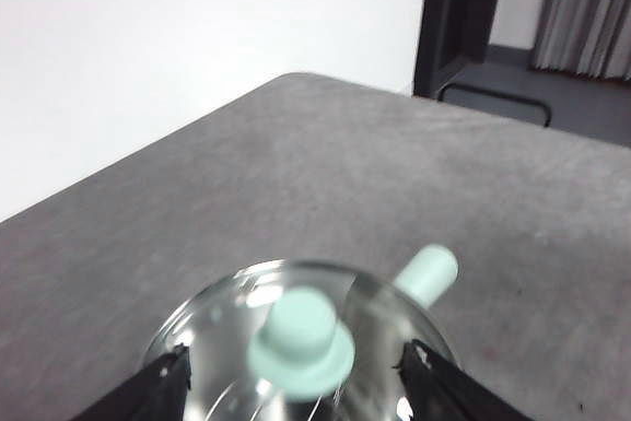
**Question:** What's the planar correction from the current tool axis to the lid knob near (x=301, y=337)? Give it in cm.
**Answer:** Aligning the claw with the lid knob near (x=301, y=337) in the end effector's frame takes 0.1 cm to the right and 4.7 cm down.

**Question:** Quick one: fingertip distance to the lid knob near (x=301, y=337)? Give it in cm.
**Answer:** The fingertips are 9.1 cm from the lid knob near (x=301, y=337).

